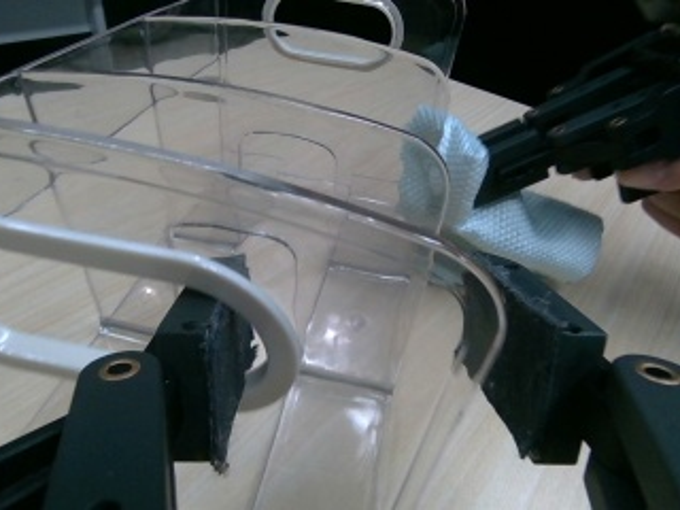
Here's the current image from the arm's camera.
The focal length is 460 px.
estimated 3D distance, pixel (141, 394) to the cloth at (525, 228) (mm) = 203
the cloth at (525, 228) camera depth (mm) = 224
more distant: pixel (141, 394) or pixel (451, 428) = pixel (451, 428)
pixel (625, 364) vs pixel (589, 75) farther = pixel (589, 75)
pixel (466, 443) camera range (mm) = 202
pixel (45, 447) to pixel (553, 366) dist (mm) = 73
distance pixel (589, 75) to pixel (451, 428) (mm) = 176
